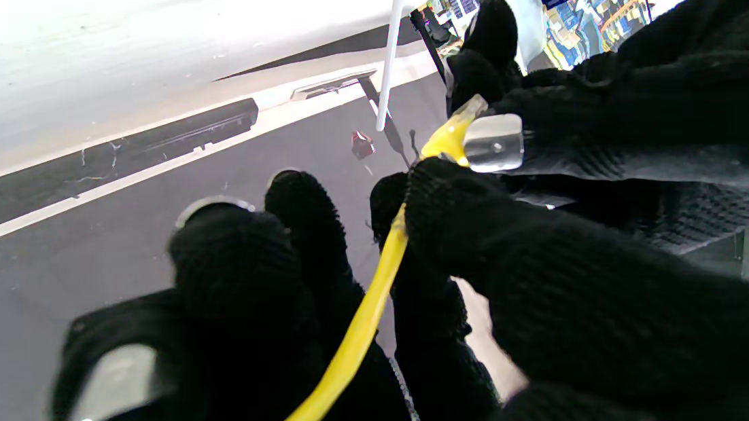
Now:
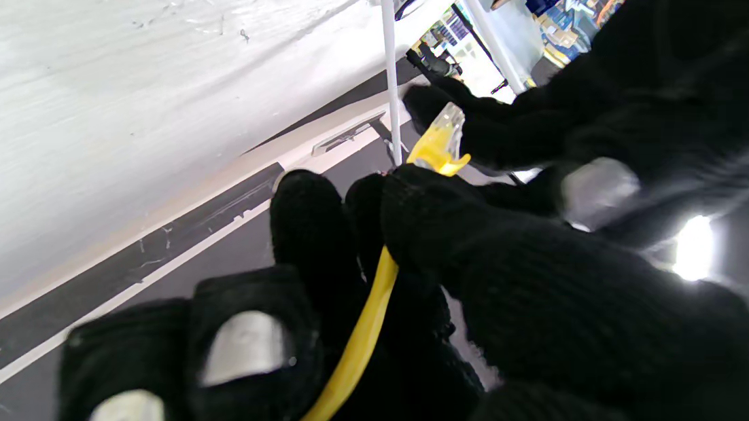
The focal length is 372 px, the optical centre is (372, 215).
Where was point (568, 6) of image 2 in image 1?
[579, 6]
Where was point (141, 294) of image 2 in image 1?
[76, 210]
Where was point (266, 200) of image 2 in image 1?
[233, 138]
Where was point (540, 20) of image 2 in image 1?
[549, 13]
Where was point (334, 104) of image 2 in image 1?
[324, 49]
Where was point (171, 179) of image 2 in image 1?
[128, 91]
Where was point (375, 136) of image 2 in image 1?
[361, 94]
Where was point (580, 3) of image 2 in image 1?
[591, 7]
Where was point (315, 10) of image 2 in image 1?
out of view
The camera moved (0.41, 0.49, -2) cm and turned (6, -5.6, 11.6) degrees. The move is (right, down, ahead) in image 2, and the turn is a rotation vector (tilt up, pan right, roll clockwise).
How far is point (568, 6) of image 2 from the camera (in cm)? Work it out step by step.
Same point in image 1: (579, 6)
Lens distortion: small
Corrected for the turn = (579, 6) rotated by (-6, 5.6, -11.6) degrees = (572, 5)
Shift in x = 572 - 568 = 4 px, too small to triangulate
Depth ≈ 219.8 cm
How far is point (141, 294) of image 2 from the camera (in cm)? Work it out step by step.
Same point in image 1: (76, 210)
Lens distortion: small
Corrected for the turn = (76, 210) rotated by (-6, 5.6, -11.6) degrees = (136, 301)
Shift in y = 301 - 294 = 7 px, too small to triangulate
Depth ≈ 50.6 cm
